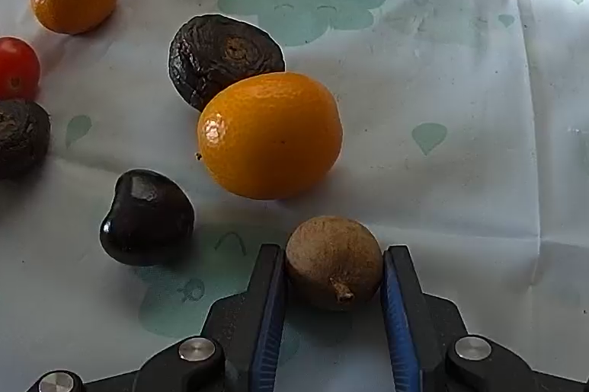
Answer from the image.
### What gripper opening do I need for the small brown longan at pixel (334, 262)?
Roughly 2.4 cm.

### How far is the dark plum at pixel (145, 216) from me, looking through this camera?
Roughly 11.8 cm.

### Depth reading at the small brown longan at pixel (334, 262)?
Roughly 10.9 cm.

